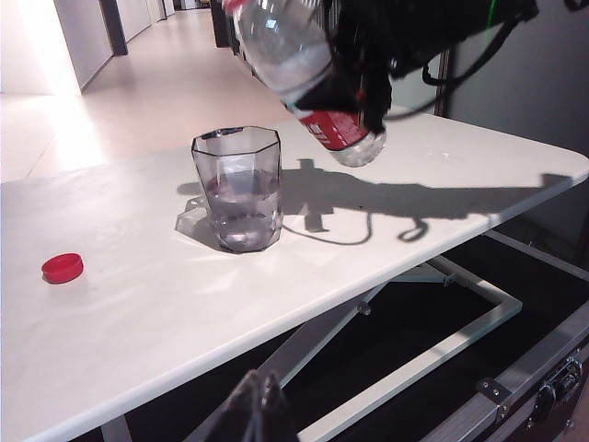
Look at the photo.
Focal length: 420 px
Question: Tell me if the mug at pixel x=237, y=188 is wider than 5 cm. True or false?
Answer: true

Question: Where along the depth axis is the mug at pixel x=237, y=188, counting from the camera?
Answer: It's about 37.0 cm away.

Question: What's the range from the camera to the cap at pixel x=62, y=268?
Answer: Its depth is about 37.6 cm.

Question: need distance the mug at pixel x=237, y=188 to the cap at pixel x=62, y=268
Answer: roughly 17.4 cm

